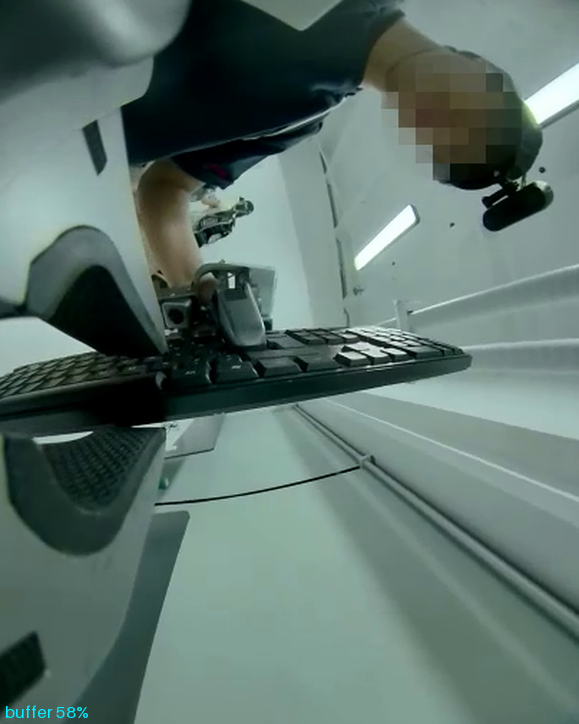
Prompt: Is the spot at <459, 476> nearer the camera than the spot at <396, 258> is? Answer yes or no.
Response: yes

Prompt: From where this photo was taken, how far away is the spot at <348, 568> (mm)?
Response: about 450 mm

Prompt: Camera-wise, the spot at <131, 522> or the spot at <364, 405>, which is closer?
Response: the spot at <131, 522>

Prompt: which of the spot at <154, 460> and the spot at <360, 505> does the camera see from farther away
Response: the spot at <360, 505>

